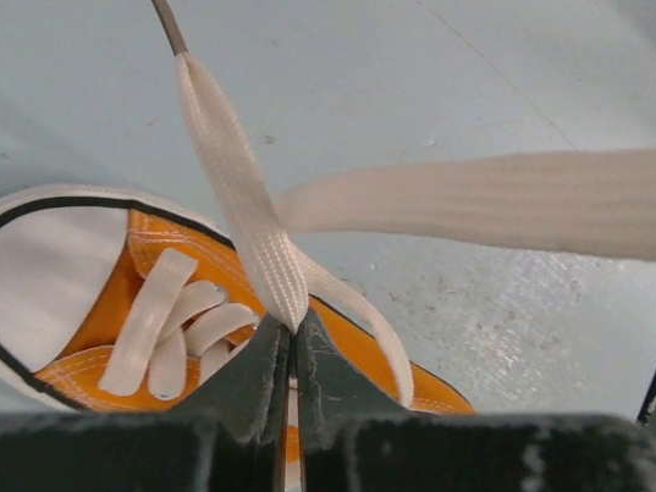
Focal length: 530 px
Point <12, 266> sits deeper in the scene than point <302, 365>, by 6.1 centimetres.
Point <655, 315> sits deeper in the scene than point <247, 221>, by 27.0 centimetres.
Point <612, 147> sits deeper in the scene than point <472, 123>, by 5.6 centimetres.
